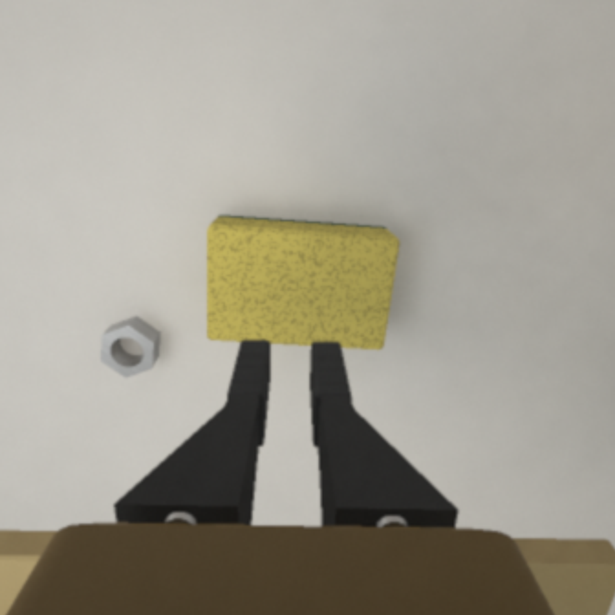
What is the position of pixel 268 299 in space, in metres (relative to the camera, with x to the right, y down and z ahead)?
(-0.023, -0.004, 0.259)

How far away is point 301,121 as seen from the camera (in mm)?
261

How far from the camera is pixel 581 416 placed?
33.7 cm

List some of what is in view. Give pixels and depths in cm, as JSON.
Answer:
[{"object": "sponge", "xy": [299, 280], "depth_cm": 25.6}, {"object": "nut", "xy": [125, 357], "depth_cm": 29.8}]

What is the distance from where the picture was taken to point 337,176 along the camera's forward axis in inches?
10.70

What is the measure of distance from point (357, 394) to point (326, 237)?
0.13 m

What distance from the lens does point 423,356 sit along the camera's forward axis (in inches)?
12.40

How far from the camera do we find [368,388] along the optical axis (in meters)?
0.32

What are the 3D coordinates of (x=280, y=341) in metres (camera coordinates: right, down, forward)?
(-0.016, 0.020, 0.268)

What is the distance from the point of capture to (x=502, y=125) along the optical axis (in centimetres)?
26.6

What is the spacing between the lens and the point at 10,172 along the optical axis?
263 mm

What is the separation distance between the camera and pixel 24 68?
0.804ft
